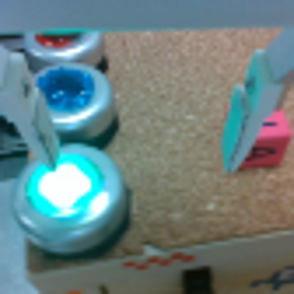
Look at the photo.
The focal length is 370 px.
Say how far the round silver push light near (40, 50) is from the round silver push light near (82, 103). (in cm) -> 7.5 cm.
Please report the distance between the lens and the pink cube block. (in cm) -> 24.2 cm.
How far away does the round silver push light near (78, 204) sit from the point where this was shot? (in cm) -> 21.3 cm.
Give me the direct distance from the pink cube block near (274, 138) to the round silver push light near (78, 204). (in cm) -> 13.2 cm.
